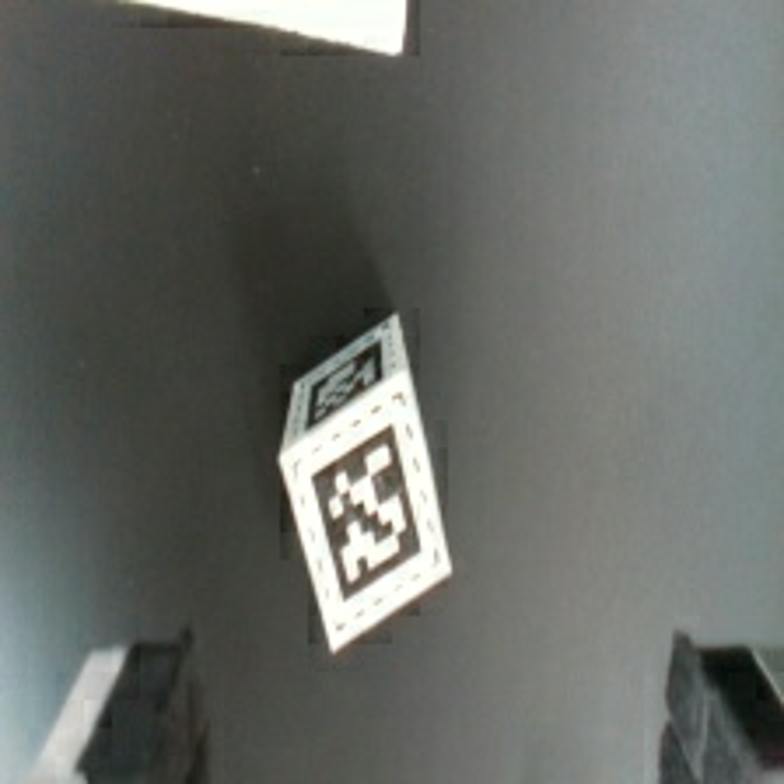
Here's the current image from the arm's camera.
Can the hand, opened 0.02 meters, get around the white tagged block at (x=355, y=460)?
No.
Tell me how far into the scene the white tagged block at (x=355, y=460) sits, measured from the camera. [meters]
Around 0.124 meters.
